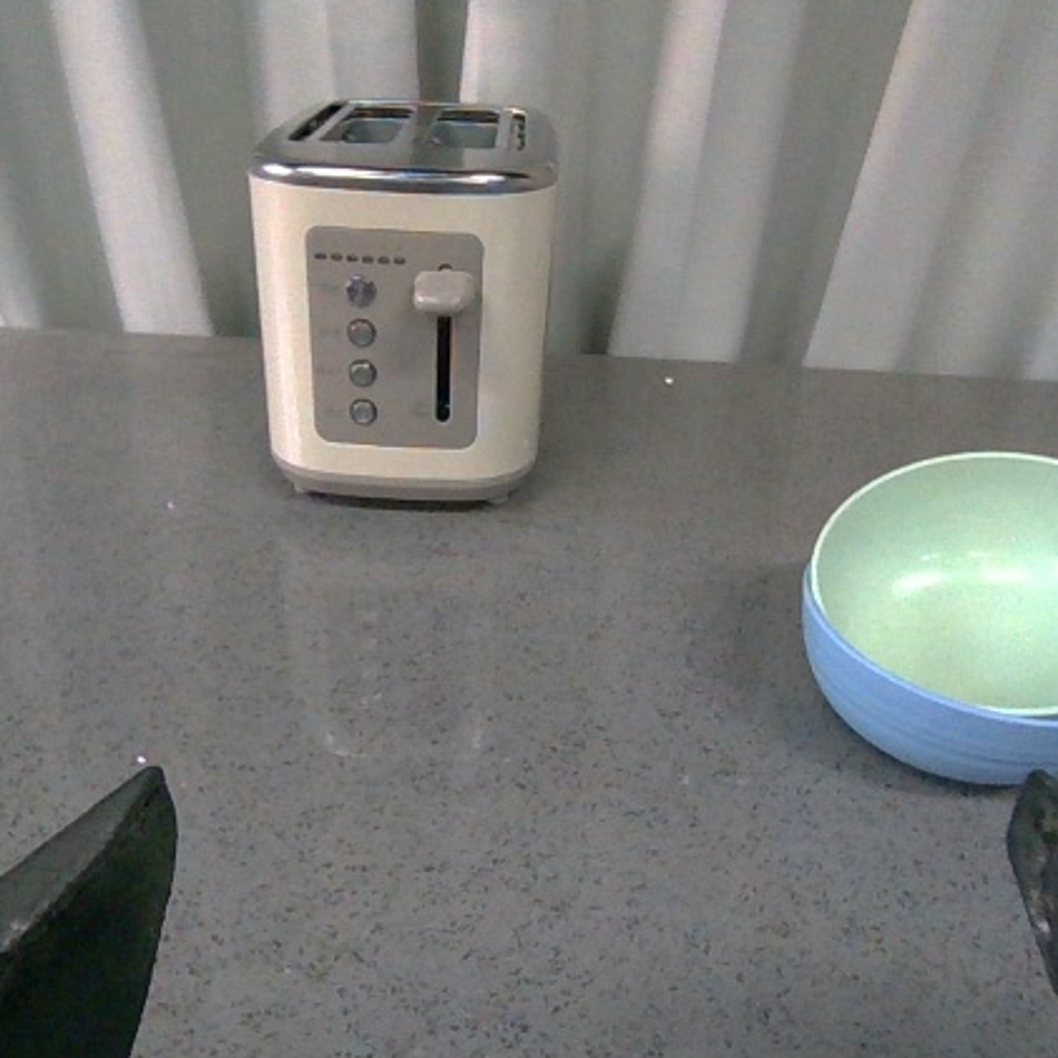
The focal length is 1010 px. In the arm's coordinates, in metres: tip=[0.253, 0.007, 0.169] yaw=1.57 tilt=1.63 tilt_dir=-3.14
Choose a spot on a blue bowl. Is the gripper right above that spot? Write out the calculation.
Blue bowl: at (961, 742)
Spot straight below the gripper: below the picture
Error right in the picture ≈ 0.158 m
Error up in the picture ≈ 0.205 m
Picture right, in the arm's axes = (cos(yaw), sin(yaw)) = (cos(1.57), sin(1.57)) = (0.001, 1.000)
Picture up, in the arm's axes = (-sin(yaw), cos(yaw)) = (-1.000, 0.001)
Move = error right * picture right + error up * picture up = 0.158 * (0.001, 1.000) + 0.205 * (-1.000, 0.001) = (-0.205, 0.158) m
Goal = tip + move = (0.253, 0.007) + (-0.205, 0.158) = (0.048, 0.165) m
Length of the move = sqrt((-0.205)^2 + 0.158^2) = 0.259 m
Lined up (within 0.02 m)? 0.259 >= 0.02, so no
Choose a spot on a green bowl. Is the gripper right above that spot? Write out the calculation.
Green bowl: at (1029, 586)
Spot straight below the gripper: below the picture
Error right in the picture ≈ 0.221 m
Error up in the picture ≈ 0.296 m
Picture right, in the arm's axes = (cos(yaw), sin(yaw)) = (cos(1.57), sin(1.57)) = (0.001, 1.000)
Picture up, in the arm's axes = (-sin(yaw), cos(yaw)) = (-1.000, 0.001)
Move = error right * picture right + error up * picture up = 0.221 * (0.001, 1.000) + 0.296 * (-1.000, 0.001) = (-0.296, 0.221) m
Goal = tip + move = (0.253, 0.007) + (-0.296, 0.221) = (-0.043, 0.228) m
Length of the move = sqrt((-0.296)^2 + 0.221^2) = 0.369 m
Lined up (within 0.02 m)? 0.369 >= 0.02, so no
